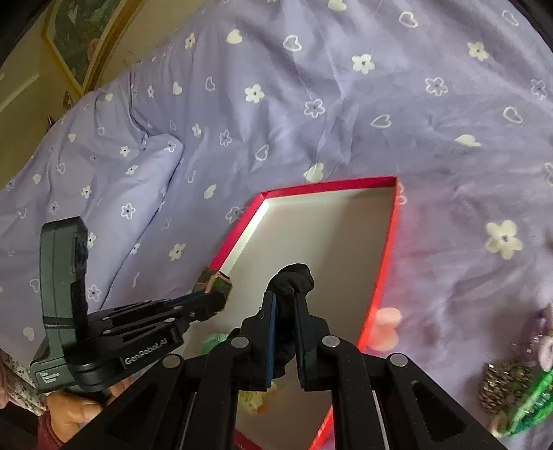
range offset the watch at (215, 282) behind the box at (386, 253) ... 0.04 meters
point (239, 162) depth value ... 0.48 meters
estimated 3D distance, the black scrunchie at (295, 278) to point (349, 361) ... 0.07 meters
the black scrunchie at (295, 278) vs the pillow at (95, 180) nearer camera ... The black scrunchie
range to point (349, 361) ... 0.06 meters
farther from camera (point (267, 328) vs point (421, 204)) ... Point (421, 204)
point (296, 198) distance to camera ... 0.32 meters
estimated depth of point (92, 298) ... 0.41 meters
